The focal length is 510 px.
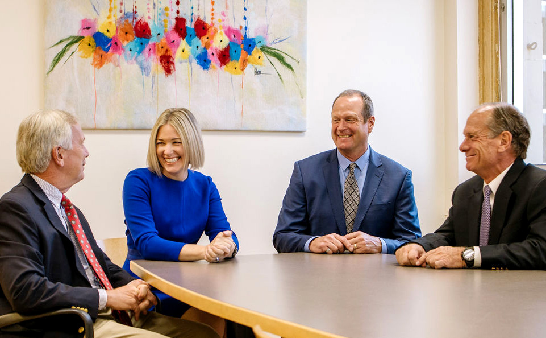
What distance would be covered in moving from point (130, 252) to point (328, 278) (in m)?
1.20

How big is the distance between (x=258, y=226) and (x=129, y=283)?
65.1 inches

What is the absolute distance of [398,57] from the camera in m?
3.98

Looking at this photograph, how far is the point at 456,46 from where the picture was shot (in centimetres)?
391

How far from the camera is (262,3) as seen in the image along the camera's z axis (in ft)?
11.8

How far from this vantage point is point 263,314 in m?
1.29

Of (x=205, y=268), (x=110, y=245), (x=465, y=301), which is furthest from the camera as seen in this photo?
(x=110, y=245)

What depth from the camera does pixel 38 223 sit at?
1801 millimetres

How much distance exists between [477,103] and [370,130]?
4.20 feet

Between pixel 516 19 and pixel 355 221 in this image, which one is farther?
pixel 516 19

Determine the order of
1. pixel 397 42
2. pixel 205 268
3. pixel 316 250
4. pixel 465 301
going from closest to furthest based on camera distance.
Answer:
pixel 465 301 → pixel 205 268 → pixel 316 250 → pixel 397 42

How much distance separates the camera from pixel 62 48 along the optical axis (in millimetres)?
3186

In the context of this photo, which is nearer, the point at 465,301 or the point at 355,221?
the point at 465,301

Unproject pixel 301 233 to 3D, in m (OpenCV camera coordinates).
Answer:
(0.16, 0.36, 2.88)

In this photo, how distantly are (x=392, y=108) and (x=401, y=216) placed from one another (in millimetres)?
1370

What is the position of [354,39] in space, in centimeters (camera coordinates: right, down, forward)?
(62, -98, 387)

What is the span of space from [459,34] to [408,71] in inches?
18.0

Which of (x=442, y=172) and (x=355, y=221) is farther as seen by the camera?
(x=442, y=172)

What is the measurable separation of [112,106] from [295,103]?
1254 mm

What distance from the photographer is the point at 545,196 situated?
1.97m

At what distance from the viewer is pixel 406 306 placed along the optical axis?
4.39 ft

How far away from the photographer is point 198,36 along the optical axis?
3.45 m

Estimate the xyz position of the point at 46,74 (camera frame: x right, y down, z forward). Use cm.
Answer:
(-140, -58, 316)
